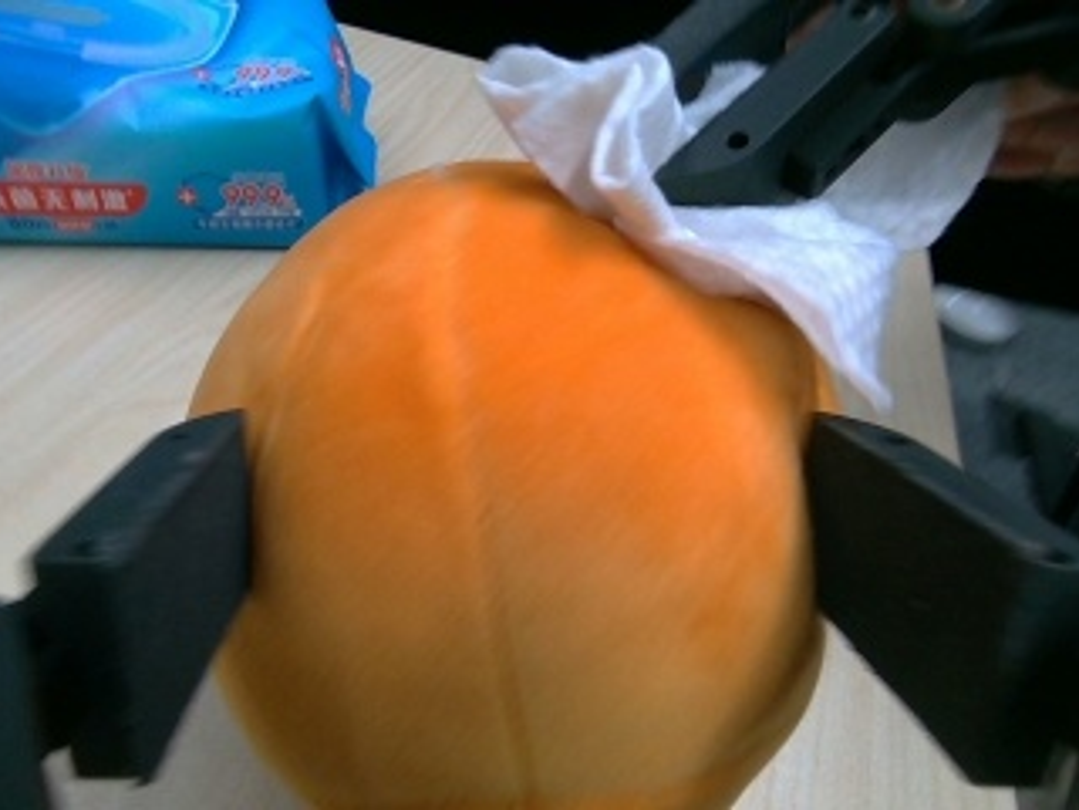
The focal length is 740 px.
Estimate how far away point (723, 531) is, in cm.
7.9
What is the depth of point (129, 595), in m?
0.06
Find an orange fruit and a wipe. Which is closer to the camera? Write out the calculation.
Orange fruit: pixel (504, 507), depth ~ 7.6 cm
Wipe: pixel (760, 237), depth ~ 10.2 cm
Comparison: 7.6 < 10.2
Closer to the camera: orange fruit
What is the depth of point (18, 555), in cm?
18.2
